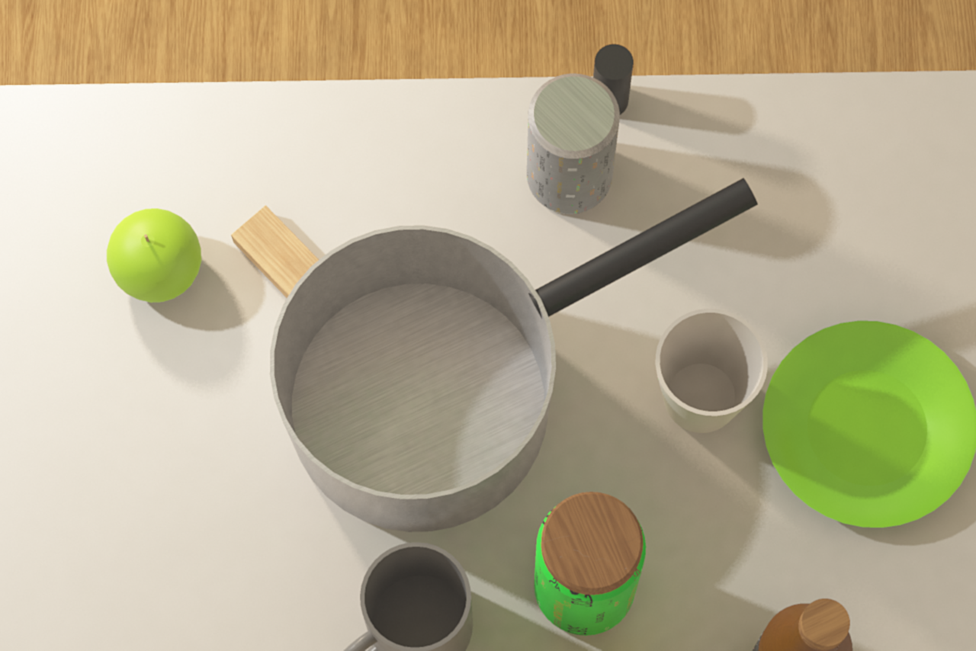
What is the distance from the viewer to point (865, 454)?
1.706 m

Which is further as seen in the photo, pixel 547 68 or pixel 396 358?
pixel 547 68

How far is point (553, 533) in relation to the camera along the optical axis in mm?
1537

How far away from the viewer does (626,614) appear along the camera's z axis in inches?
65.56

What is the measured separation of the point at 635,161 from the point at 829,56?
2.592ft

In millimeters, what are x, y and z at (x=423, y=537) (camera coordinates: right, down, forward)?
(-47, 155, 1694)

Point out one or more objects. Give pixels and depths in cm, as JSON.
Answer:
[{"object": "cylinder", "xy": [615, 72], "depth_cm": 172.7}, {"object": "plate", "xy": [870, 424], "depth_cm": 171.4}]

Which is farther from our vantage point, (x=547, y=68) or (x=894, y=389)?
(x=547, y=68)

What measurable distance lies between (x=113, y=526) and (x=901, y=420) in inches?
23.06

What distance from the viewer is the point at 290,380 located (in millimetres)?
1704

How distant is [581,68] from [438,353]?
844mm

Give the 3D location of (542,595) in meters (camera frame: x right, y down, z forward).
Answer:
(0.038, 0.189, 1.617)

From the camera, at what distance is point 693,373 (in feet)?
5.664

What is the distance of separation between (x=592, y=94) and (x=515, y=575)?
0.354m

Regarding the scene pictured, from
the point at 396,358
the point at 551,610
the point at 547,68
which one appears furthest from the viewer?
the point at 547,68

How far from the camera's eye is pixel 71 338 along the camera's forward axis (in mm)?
1742

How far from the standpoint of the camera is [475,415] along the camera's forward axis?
1717 millimetres

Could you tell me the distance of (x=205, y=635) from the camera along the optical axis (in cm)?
167.2
